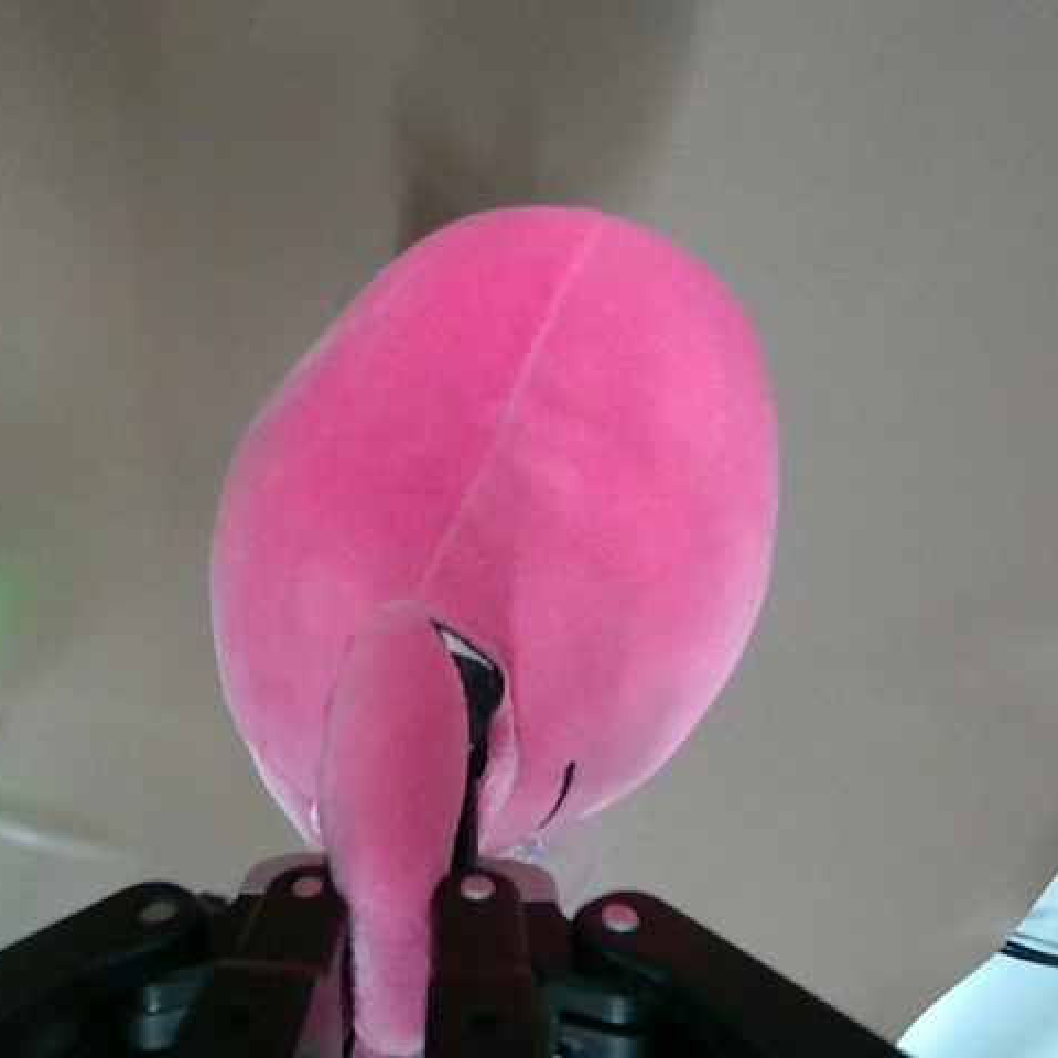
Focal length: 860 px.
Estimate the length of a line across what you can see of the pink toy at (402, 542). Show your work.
Real size ≈ 16.7 cm
Endpoints: (257, 418), (659, 762)
Apparent size = √((659 − 257)² + (762 − 418)²) = 529 px
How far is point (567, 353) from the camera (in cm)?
25.5
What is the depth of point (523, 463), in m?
0.228
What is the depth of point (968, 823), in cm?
62.0
